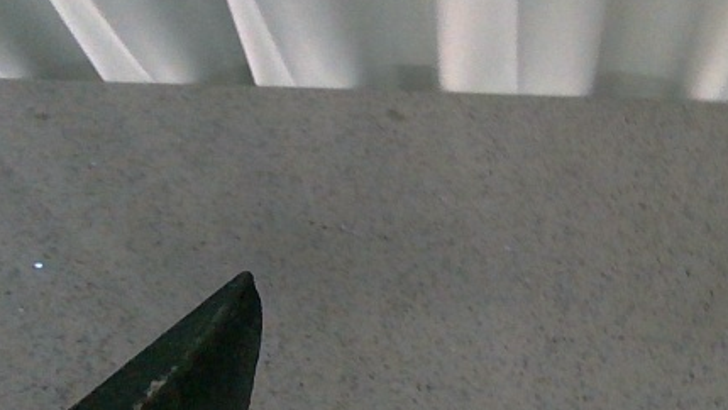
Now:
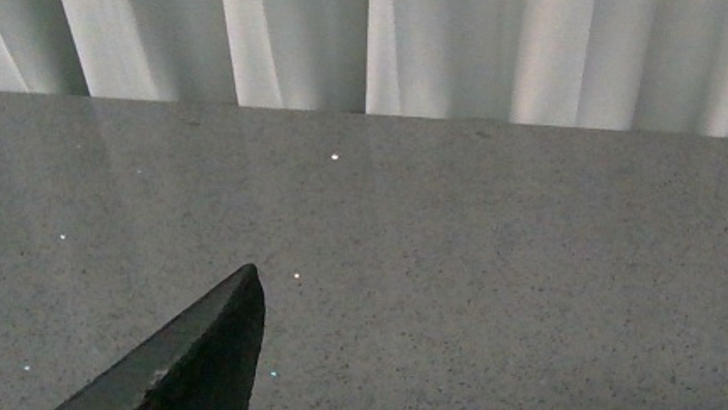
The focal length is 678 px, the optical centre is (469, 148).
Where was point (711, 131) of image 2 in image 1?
[697, 94]
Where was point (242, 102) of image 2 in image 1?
[106, 77]
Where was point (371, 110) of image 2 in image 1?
[261, 82]
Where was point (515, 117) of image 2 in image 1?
[441, 85]
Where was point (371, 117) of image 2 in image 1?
[261, 89]
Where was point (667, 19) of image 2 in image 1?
out of view
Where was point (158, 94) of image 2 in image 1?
[1, 71]
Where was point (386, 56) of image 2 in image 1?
[257, 26]
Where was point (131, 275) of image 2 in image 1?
out of view
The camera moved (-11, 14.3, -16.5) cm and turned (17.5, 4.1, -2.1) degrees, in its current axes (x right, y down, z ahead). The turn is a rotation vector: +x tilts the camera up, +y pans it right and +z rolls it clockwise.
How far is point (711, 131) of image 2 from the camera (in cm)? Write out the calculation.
Same point in image 1: (697, 94)
Lens distortion: small
With the camera's turn undone = (697, 94) rotated by (-17.5, -4.1, 2.1) degrees = (647, 310)
Parallax in y = 310 - 131 = 179 px
Pixels from centre = 310 - 148 = 162 px
Depth = (focal length * move down - pixels from centre * move ahead) / parallax = (678 * 14.3 - 162 * (-16.5)) / 179 = (9695.4 - (-2673)) / 179 = 12368.4 / 179 = 69.1 cm
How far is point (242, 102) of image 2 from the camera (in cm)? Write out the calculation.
Same point in image 1: (106, 77)
Lens distortion: small
With the camera's turn undone = (106, 77) rotated by (-17.5, -4.1, 2.1) degrees = (35, 273)
Parallax in x = 35 - 242 = -207 px
Pixels from centre = 35 - 469 = -434 px
Depth = (focal length * move right - pixels from centre * move ahead) / parallax = (678 * (-11) - (-434) * (-16.5)) / (-207) = (-7458 - 7161) / (-207) = -14619 / (-207) = 70.6 cm
